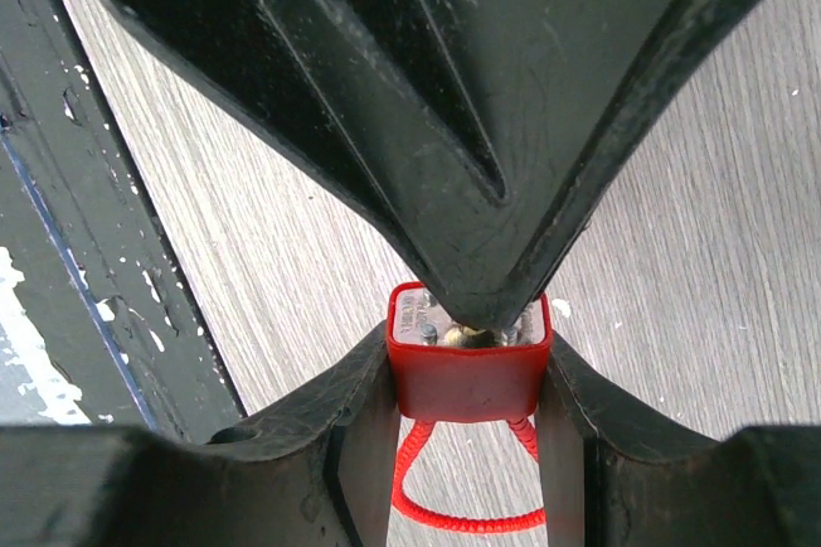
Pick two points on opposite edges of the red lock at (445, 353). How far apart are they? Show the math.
Actual size ≈ 3.3 cm
Edge pixels: (388, 348), (546, 364)
Size in the image = √((546 − 388)² + (364 − 348)²) = 159 px
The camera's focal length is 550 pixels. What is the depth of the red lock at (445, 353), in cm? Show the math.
Depth = focal length × actual size ÷ size in the image = 550 × 3.3 ÷ 159 = 11.4 cm
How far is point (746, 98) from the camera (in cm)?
22.1
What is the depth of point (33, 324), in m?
0.315
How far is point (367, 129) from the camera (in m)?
0.073
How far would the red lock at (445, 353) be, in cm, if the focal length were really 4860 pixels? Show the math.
Depth = focal length × actual size ÷ size in the image = 4860 × 3.3 ÷ 159 = 100.9 cm
